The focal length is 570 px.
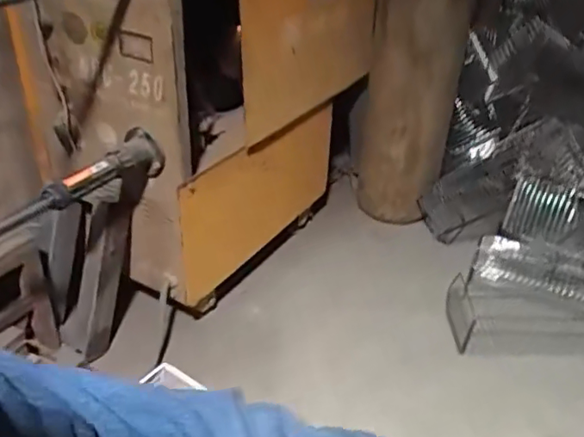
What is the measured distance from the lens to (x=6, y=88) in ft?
3.279

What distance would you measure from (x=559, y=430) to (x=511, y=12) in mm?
1246

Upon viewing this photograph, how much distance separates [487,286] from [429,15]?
1.907 ft

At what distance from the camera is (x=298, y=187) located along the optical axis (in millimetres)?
1268

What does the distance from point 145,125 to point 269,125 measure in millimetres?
235

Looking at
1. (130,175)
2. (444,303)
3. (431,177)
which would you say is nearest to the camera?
(130,175)

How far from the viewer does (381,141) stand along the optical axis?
54.55 inches

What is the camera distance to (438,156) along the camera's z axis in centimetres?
139.5

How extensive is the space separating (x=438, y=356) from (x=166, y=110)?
743mm

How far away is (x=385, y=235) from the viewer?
152.0 cm

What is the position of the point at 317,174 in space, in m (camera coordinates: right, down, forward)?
(0.060, -0.105, 1.351)

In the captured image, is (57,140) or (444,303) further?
(444,303)

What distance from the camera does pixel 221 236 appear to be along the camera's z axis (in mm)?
1092

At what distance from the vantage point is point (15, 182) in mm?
1112

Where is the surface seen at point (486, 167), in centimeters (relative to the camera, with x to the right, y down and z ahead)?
(51.7, -13.6, 152.2)

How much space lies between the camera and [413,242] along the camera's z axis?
144.7 centimetres

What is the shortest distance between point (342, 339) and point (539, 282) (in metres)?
0.439

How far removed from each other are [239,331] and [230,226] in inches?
12.35

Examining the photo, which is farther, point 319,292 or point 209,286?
point 319,292

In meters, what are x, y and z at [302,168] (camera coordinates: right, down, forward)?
(0.024, -0.112, 1.277)

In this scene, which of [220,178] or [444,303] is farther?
[444,303]

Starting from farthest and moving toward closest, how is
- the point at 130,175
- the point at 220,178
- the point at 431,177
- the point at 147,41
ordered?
1. the point at 431,177
2. the point at 220,178
3. the point at 130,175
4. the point at 147,41

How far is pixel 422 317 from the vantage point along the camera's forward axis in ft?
4.164
